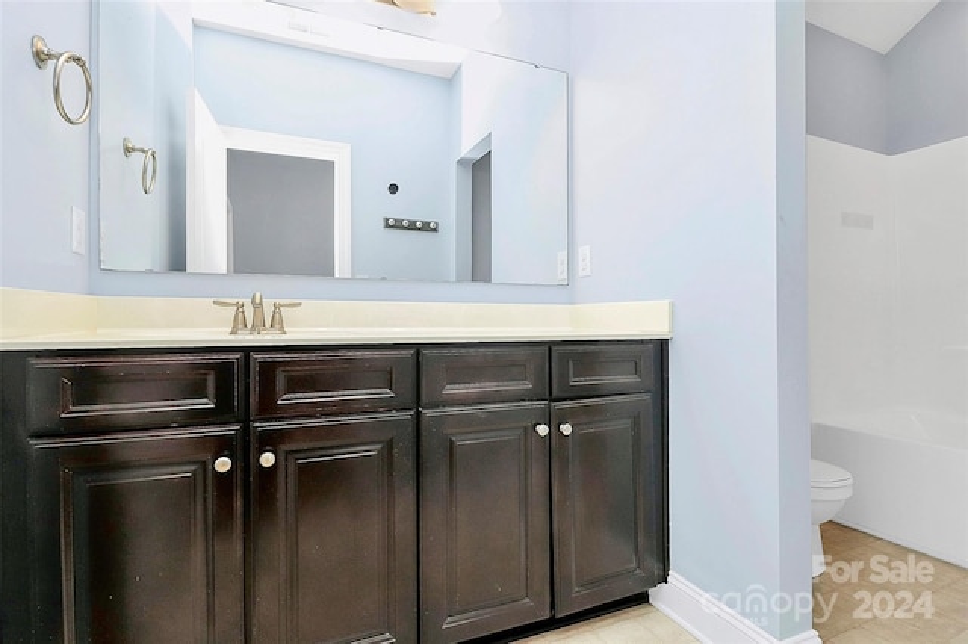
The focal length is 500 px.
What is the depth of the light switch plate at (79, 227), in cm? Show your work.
Endpoints: (78, 207), (78, 255)
Real size ≈ 13.4 cm
Size in the image = 255 - 207 = 48 px
Distance from the camera = focal length · real size / size in the image = 500 · 13.4 / 48 = 139.6 cm
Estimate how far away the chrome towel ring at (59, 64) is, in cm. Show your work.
Endpoints: (36, 35), (78, 125)
Real size ≈ 22.4 cm
Size in the image = √((78 - 36)² + (125 - 35)²) = 99 px
Distance from the camera = focal length · real size / size in the image = 500 · 22.4 / 99 = 113.1 cm
